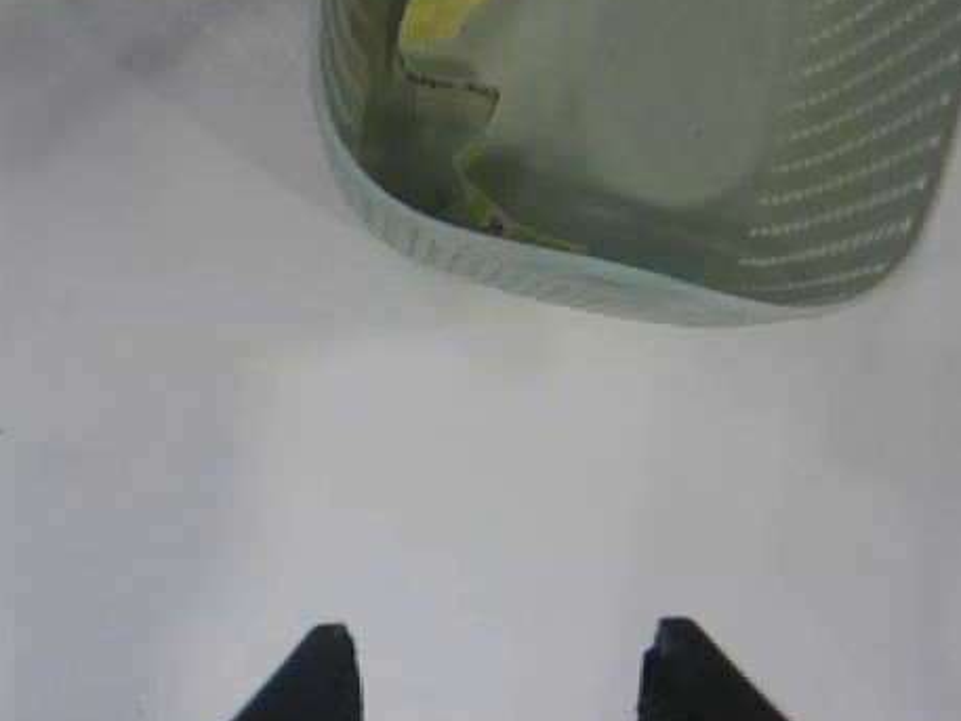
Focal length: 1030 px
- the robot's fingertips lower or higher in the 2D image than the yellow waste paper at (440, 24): lower
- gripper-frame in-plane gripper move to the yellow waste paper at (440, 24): left by 12 mm / up by 57 mm
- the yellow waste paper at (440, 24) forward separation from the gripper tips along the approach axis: 235 mm
